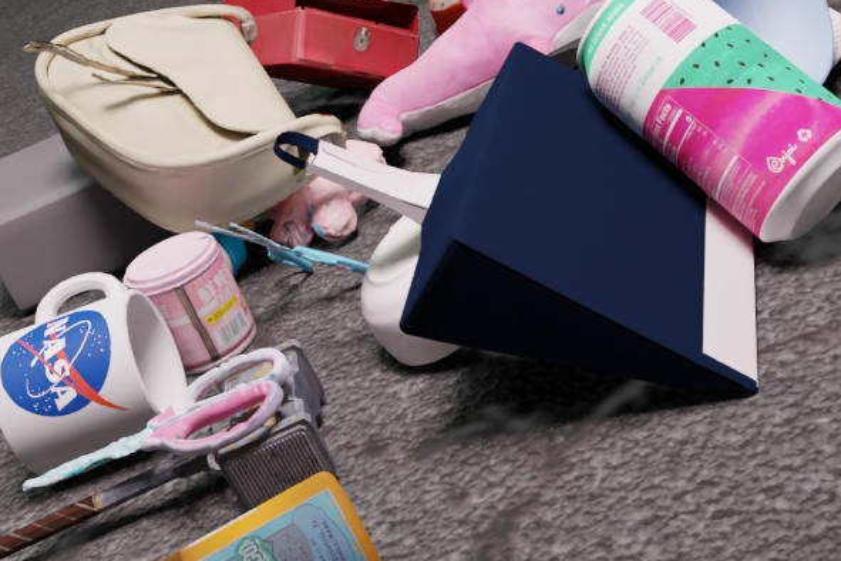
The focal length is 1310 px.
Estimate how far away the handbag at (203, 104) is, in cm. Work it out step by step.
Opposite edges: (104, 20), (266, 211)
Real span ≈ 18.9 cm
Apparent span = √((266 − 104)² + (211 − 20)²) = 250 px
Distance from the camera = focal length × real span ÷ apparent span = 1310 × 18.9 ÷ 250 = 99.0 cm
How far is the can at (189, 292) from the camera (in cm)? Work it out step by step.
Opposite edges: (159, 242), (238, 353)
Real span ≈ 9.3 cm
Apparent span = √((238 − 159)² + (353 − 242)²) = 136 px
Distance from the camera = focal length × real span ÷ apparent span = 1310 × 9.3 ÷ 136 = 89.6 cm
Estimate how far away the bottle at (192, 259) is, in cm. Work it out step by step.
Opposite edges: (124, 272), (246, 250)
Real span ≈ 9.1 cm
Apparent span = √((246 − 124)² + (272 − 250)²) = 124 px
Distance from the camera = focal length × real span ÷ apparent span = 1310 × 9.1 ÷ 124 = 96.1 cm
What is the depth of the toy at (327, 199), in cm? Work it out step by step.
Opposite edges: (278, 241), (380, 148)
Real span ≈ 10.7 cm
Apparent span = √((380 − 278)² + (241 − 148)²) = 138 px
Distance from the camera = focal length × real span ÷ apparent span = 1310 × 10.7 ÷ 138 = 101.6 cm
